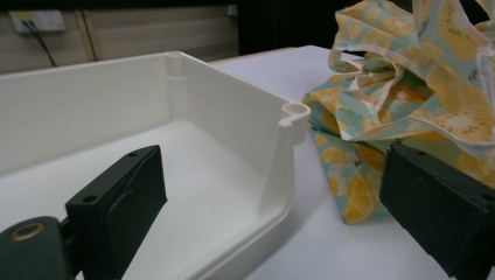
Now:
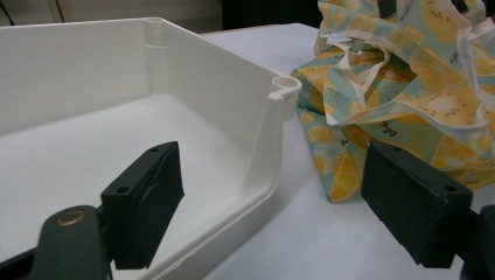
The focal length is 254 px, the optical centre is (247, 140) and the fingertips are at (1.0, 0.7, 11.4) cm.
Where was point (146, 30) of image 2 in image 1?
[167, 64]
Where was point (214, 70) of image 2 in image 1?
[229, 98]
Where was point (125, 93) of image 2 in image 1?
[148, 122]
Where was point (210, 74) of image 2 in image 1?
[226, 101]
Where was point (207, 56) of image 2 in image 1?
[222, 85]
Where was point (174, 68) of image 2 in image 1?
[193, 96]
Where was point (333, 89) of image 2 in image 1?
[344, 109]
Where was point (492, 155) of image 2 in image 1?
out of view
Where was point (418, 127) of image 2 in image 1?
[435, 144]
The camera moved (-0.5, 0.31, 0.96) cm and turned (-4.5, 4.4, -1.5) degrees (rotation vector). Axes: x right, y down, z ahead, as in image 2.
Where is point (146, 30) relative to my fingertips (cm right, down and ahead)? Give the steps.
In image 1: (167, 64)
Lens distortion: small
Without the rotation = (167, 64) rotated by (4.5, -4.4, 1.5) degrees = (145, 37)
Parallax in y = 37 - 30 = 7 px, too small to triangulate
Depth by eye ≈ 26.2 cm
Right of the camera = (x - centre x) · depth / focal length = (146 - 247) · 26.2 / 254 = -10.4 cm
Down from the camera = (y - centre y) · depth / focal length = (30 - 140) · 26.2 / 254 = -11.3 cm
From the fingertips = (right, down, depth) - fingertips = (-10.4, -11.3, 26.2) - (1.0, 0.7, 11.4) = (-11.4, -12.0, 14.8) cm
Between the fingers? no
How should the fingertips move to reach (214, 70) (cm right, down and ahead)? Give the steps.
In image 1: (229, 98)
Lens distortion: small
Without the rotation = (229, 98) rotated by (4.5, -4.4, 1.5) degrees = (210, 76)
Parallax in y = 76 - 70 = 6 px, too small to triangulate
Depth by eye ≈ 22.1 cm
Right of the camera = (x - centre x) · depth / focal length = (214 - 247) · 22.1 / 254 = -2.9 cm
Down from the camera = (y - centre y) · depth / focal length = (70 - 140) · 22.1 / 254 = -6.1 cm
From the fingertips = (right, down, depth) - fingertips = (-2.9, -6.1, 22.1) - (1.0, 0.7, 11.4) = (-3.9, -6.8, 10.7) cm
Between the fingers? no
